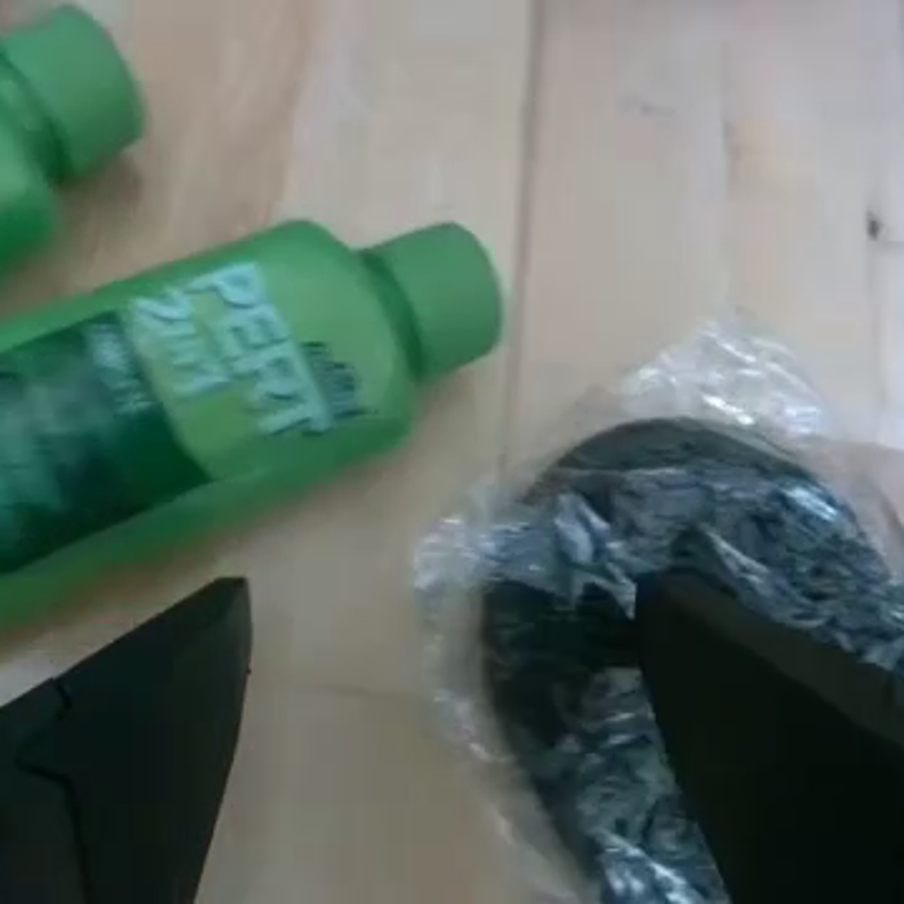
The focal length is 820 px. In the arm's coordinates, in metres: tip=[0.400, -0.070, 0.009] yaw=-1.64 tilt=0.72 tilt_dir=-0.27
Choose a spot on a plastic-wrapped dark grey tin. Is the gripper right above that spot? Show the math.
Plastic-wrapped dark grey tin: pixel (571, 646)
Going straight down, the gripper lands at: (425, 623)
Offset right in the image ~ 0.022 m
Offset up in the image ~ -0.003 m
Image right, in the arm's axes = (cos(yaw), sin(yaw)) = (cos(-1.64), sin(-1.64)) = (-0.069, -0.998)
Image up, in the arm's axes = (-sin(yaw), cos(yaw)) = (0.998, -0.069)
Move = offset right * image right + offset up * image up = 0.022 * (-0.069, -0.998) + (-0.003) * (0.998, -0.069) = (-0.005, -0.022) m
Goal = tip + move = (0.400, -0.070) + (-0.005, -0.022) = (0.395, -0.092) m
Length of the move = sqrt((-0.005)**2 + (-0.022)**2) = 0.023 m
Lined up (within 0.02 m)? 0.023 >= 0.02, so no
